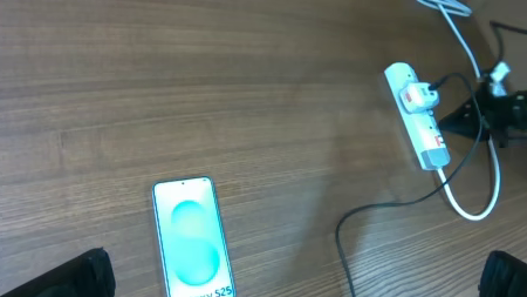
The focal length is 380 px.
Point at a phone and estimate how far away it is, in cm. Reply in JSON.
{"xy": [199, 281], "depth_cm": 41.0}
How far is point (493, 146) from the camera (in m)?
0.787
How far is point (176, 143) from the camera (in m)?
0.466
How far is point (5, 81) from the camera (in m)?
0.403
